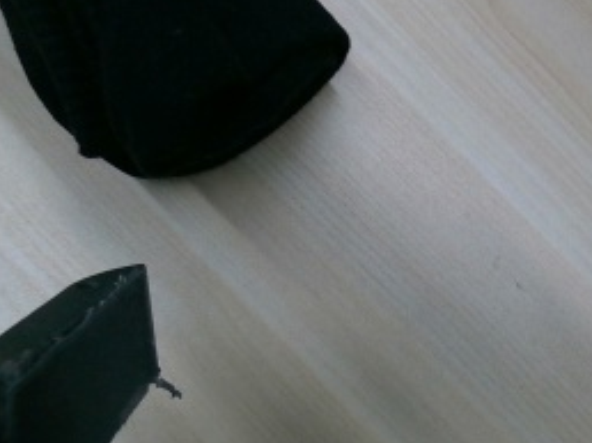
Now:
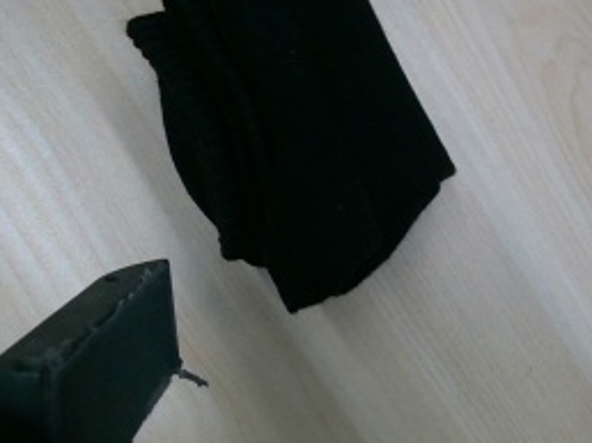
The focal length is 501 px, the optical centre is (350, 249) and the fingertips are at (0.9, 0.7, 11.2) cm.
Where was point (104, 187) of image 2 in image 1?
out of view
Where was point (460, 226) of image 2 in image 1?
[378, 115]
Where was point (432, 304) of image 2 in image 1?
[364, 202]
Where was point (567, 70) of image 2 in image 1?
out of view
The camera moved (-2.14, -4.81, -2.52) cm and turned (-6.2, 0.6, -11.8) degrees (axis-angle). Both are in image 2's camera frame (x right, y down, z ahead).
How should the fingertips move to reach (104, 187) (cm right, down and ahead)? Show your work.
In image 1: out of view, so can't triangulate
Depth by eye: about 15.4 cm
Right of the camera = (x - centre x) * depth / focal length = (104 - 350) * 15.4 / 501 = -7.6 cm
Down from the camera = (y - centre y) * depth / focal length = (187 - 249) * 15.4 / 501 = -1.9 cm
Offset = (right, down, depth) - fingertips = (-7.6, -1.9, 15.4) - (0.9, 0.7, 11.2) = (-8.5, -2.6, 4.2) cm
Would the fingertips close on that exact spot? no
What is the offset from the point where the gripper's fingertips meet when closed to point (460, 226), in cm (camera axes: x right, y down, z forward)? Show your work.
In image 1: (378, 115)
Lens distortion: small
Corrected for the turn = (378, 115) rotated by (6.2, -0.6, 11.8) degrees = (407, 64)
Shift in y = 64 - 226 = -162 px
Pixels from centre = 64 - 249 = -185 px
Depth = (focal length * move down - pixels from centre * move ahead) / shift = (501 * (-4.81) - (-185) * (-2.52)) / (-162) = (-2409.81 - 466.2) / (-162) = -2876.01 / (-162) = 17.8 cm
Right of the camera = (x - centre x) * depth / focal length = (460 - 350) * 17.8 / 501 = 3.9 cm
Down from the camera = (y - centre y) * depth / focal length = (226 - 249) * 17.8 / 501 = -0.8 cm
Offset = (right, down, depth) - fingertips = (3.9, -0.8, 17.8) - (0.9, 0.7, 11.2) = (3.0, -1.5, 6.6) cm
Would the fingertips close on that exact spot? no
